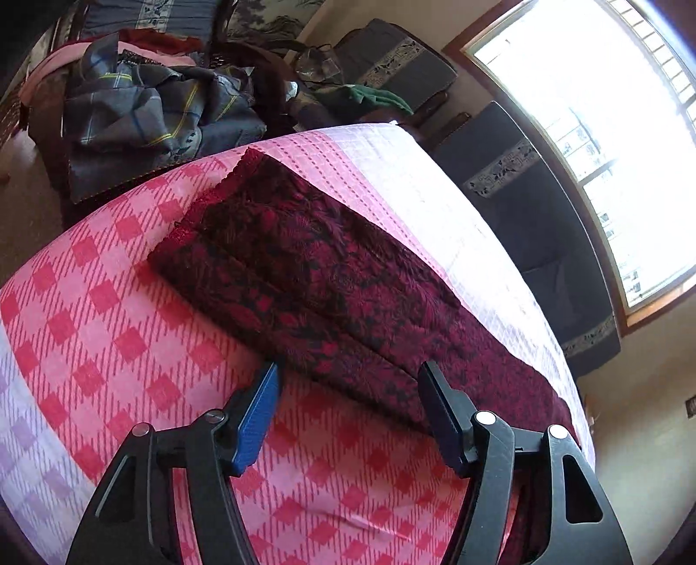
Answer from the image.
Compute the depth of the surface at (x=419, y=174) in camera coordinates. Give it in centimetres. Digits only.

34.0

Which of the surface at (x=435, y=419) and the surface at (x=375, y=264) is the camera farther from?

surface at (x=375, y=264)

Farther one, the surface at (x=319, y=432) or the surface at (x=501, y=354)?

surface at (x=501, y=354)

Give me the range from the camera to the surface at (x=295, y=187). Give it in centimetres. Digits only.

15.6

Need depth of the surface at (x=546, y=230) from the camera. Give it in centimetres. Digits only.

95.1

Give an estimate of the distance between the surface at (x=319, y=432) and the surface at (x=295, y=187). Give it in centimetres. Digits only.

14.1

